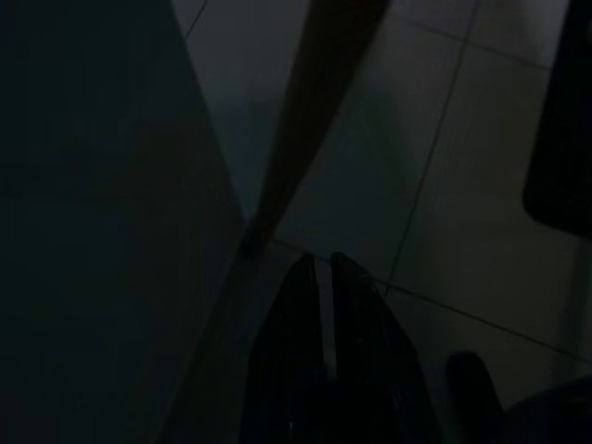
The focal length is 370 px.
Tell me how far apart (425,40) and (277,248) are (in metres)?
0.602

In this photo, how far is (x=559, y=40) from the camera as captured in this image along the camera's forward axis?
0.875m

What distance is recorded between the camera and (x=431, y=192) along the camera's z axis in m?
0.770

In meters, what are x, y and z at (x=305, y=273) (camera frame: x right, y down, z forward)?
(0.003, 0.015, 0.106)

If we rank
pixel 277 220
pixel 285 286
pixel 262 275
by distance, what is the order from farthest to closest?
1. pixel 262 275
2. pixel 277 220
3. pixel 285 286

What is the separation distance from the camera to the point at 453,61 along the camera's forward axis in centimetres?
84.8

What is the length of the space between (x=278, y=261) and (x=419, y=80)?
52.0cm

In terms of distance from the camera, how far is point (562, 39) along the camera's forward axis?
2.861ft

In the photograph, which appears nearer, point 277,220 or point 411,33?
point 277,220

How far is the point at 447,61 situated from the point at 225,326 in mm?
760

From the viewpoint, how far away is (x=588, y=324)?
713mm

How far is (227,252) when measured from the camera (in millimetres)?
584

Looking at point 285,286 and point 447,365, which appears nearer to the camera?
point 285,286

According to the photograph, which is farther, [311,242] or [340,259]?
[311,242]

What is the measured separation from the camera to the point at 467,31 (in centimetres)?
86.8

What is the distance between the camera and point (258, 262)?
70.5 cm

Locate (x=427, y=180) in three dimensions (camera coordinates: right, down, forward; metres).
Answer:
(0.278, -0.088, 0.776)

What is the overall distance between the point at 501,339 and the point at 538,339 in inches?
2.91

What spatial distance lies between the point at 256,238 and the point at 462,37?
698mm

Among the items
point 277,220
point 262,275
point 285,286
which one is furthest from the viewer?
point 262,275

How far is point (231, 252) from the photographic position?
24.23 inches

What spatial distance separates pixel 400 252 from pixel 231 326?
353 millimetres

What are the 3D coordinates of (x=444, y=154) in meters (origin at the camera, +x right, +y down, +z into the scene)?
(0.321, -0.147, 0.793)
